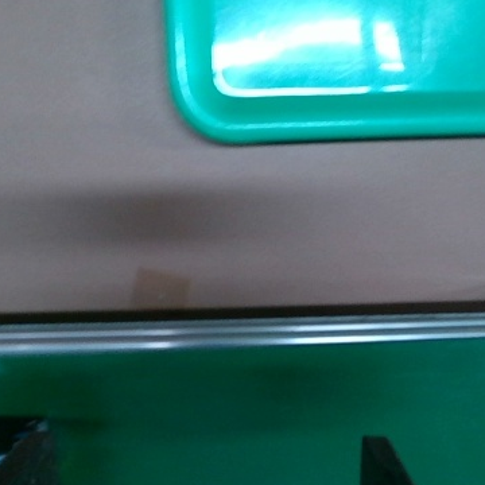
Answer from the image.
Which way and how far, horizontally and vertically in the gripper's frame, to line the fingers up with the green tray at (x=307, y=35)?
right 0.042 m; up 0.159 m
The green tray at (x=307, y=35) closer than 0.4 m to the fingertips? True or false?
true
